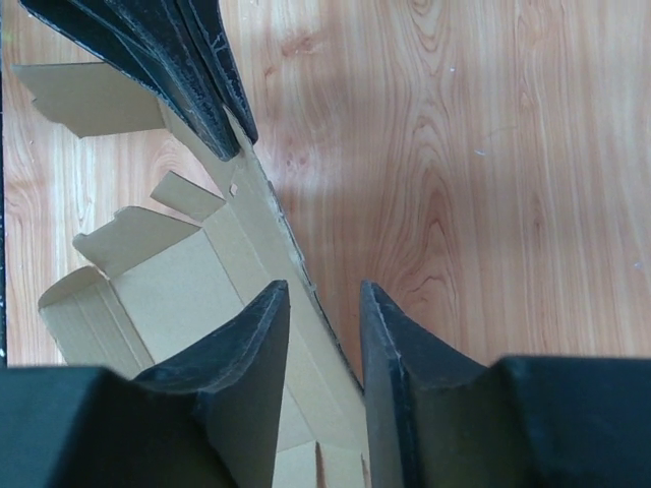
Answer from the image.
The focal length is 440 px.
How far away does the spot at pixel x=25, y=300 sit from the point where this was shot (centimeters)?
~37.8 centimetres
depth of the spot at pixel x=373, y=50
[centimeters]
~32.7 centimetres
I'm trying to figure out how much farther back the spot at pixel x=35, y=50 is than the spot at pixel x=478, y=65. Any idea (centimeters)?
~7.8 centimetres
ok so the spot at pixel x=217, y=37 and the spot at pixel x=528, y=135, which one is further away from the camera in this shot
The spot at pixel x=528, y=135
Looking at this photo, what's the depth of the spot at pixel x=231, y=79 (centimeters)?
~12.2 centimetres
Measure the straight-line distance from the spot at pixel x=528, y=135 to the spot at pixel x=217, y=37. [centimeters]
~25.5 centimetres
